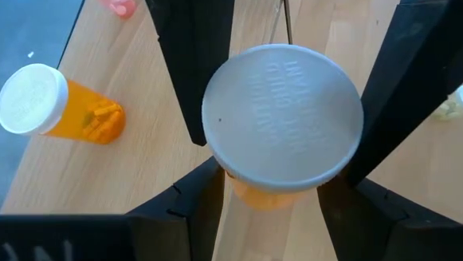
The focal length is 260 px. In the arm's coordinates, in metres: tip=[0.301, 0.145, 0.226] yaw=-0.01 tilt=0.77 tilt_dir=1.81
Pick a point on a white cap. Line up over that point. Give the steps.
White cap: pixel (283, 117)
Spot straight below the gripper: (273, 168)
Error right in the picture ≈ 0.010 m
Error up in the picture ≈ 0.005 m
Picture right, in the arm's axes = (cos(yaw), sin(yaw)) = (cos(-0.01), sin(-0.01)) = (1.000, -0.010)
Picture up, in the arm's axes = (-sin(yaw), cos(yaw)) = (0.010, 1.000)
Move = error right * picture right + error up * picture up = 0.010 * (1.000, -0.010) + 0.005 * (0.010, 1.000) = (0.010, 0.005) m
Target = tip + move = (0.301, 0.145) + (0.010, 0.005) = (0.311, 0.150) m
Length of the move = sqrt(0.010^2 + 0.005^2) = 0.011 m
Lined up to begin with (within 0.02 m)? 0.011 < 0.02, so yes
